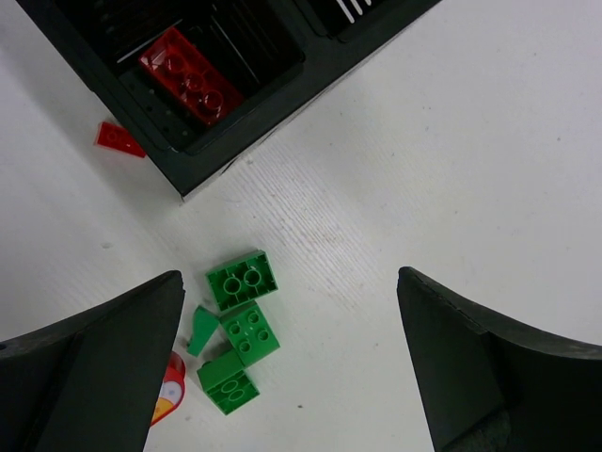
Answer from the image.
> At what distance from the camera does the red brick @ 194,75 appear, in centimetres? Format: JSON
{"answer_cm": 25}
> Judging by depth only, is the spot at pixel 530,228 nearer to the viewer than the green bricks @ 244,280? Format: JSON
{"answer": false}
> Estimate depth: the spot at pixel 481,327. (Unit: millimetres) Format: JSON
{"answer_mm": 85}
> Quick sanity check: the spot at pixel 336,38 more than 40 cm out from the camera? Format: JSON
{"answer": false}
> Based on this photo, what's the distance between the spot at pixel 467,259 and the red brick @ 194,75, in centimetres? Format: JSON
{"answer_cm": 30}
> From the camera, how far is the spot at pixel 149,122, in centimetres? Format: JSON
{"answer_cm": 16}
